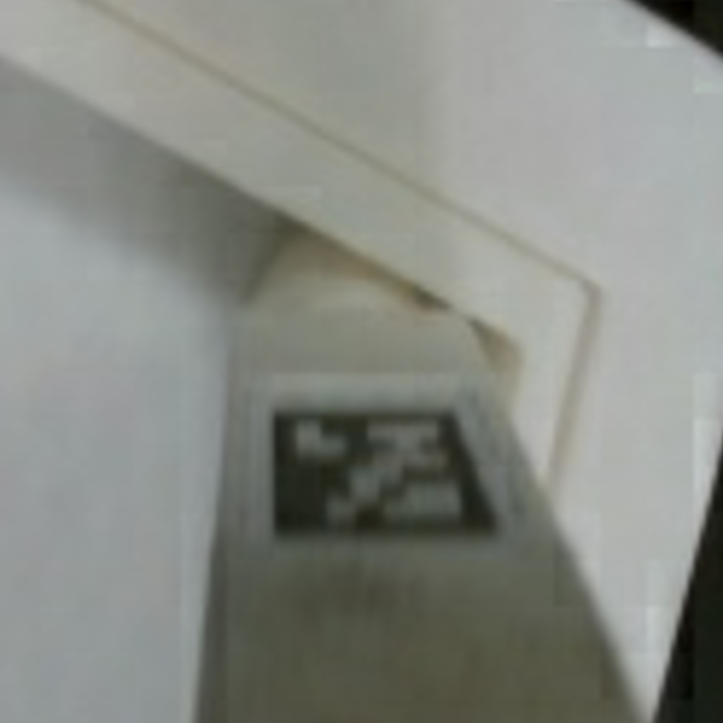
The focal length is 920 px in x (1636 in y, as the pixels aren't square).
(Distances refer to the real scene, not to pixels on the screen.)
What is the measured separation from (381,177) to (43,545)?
0.229 ft

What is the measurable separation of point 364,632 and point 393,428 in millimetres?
20

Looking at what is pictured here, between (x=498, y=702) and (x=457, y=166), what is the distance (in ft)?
0.188

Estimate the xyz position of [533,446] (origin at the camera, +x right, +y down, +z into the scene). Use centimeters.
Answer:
(2.3, 0.6, 12.4)

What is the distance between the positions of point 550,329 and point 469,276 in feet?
0.038

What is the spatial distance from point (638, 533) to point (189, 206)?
7.1 centimetres

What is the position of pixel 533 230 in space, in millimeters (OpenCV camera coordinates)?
(22, -10, 120)

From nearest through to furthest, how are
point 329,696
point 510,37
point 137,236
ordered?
1. point 329,696
2. point 510,37
3. point 137,236

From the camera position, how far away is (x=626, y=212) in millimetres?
121

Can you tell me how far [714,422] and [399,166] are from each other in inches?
1.87

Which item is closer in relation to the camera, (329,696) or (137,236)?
(329,696)

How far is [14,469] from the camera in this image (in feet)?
0.481

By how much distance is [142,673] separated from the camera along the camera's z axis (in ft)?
0.505

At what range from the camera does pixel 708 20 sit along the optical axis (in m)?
0.146

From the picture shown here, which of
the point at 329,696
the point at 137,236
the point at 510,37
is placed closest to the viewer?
the point at 329,696

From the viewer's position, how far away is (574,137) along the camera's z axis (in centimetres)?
11.9

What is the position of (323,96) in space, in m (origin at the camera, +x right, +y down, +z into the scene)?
(-0.005, -0.019, 0.115)

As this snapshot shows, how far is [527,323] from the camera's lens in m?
0.122

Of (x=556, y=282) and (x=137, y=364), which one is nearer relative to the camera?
(x=556, y=282)

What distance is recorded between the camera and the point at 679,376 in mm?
125

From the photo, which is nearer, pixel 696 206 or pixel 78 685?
pixel 696 206

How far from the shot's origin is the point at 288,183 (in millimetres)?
116

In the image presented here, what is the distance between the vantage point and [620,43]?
11.7cm
